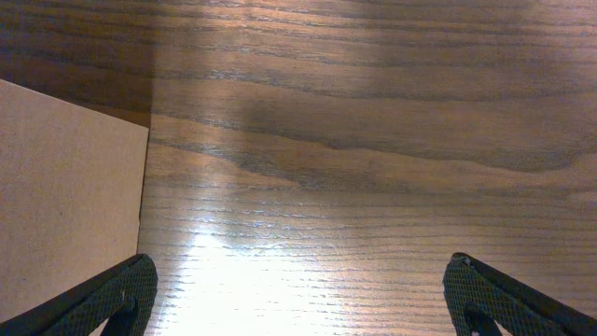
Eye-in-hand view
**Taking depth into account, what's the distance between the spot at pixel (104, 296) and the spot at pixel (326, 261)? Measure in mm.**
100 mm

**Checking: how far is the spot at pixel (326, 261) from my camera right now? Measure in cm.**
15.0 cm

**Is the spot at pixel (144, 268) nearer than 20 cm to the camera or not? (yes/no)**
yes

